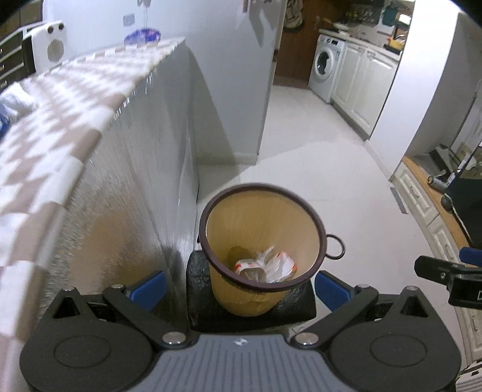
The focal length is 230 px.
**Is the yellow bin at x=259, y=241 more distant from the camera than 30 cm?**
yep

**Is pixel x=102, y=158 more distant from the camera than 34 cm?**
nope

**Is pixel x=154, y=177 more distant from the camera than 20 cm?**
yep

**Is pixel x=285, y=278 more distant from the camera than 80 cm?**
nope

